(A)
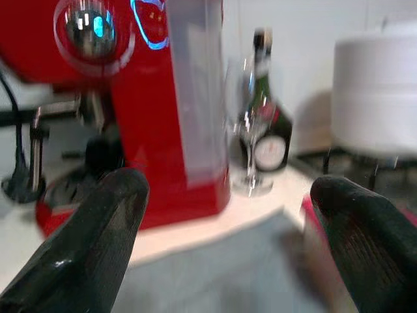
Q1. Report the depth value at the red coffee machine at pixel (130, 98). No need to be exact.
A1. About 12 inches

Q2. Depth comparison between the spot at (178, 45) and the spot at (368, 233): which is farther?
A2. The spot at (178, 45)

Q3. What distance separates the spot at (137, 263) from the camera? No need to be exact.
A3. About 11 inches

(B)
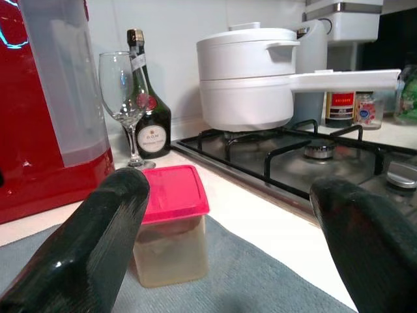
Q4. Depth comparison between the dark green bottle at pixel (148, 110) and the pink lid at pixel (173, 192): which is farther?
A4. The dark green bottle

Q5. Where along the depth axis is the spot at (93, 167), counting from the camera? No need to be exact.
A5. About 15 inches

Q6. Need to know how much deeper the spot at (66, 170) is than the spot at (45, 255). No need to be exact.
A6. About 12 inches

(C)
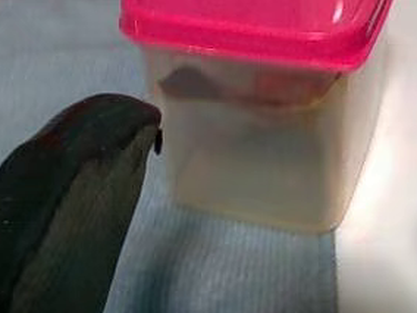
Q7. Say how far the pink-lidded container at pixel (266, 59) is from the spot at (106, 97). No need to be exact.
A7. About 2 inches

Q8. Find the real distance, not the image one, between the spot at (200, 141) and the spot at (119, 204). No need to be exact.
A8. About 3 inches

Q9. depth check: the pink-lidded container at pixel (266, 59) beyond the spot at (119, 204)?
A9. Yes

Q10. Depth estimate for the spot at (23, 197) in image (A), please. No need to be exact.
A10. About 13 inches

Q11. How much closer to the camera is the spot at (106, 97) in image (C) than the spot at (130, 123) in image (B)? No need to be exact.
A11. 14 inches

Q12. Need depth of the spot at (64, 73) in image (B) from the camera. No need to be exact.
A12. About 13 inches

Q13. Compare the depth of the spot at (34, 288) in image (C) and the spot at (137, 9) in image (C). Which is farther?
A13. The spot at (137, 9) in image (C)

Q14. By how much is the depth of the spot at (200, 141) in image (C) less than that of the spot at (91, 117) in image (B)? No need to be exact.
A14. 8 inches

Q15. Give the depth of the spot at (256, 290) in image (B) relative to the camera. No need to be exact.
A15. About 8 inches

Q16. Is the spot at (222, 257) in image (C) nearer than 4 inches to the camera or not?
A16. No

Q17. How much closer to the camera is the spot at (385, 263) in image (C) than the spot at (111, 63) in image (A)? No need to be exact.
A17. 4 inches

